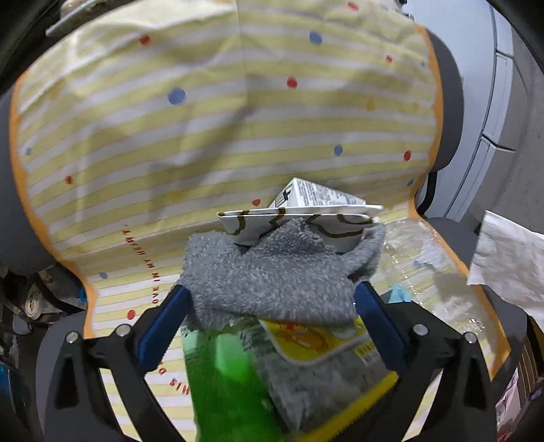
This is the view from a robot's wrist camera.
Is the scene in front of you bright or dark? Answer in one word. Bright
Not the pixel distance, the real one: how far is the surface at (395, 105) from the grey sock at pixel (272, 271) in m? Best guess: 0.239 m.
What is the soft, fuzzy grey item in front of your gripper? A piece of grey fabric
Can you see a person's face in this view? No, there is no face in view.
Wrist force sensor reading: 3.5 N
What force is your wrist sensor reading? My wrist force sensor reads 3.5 N.
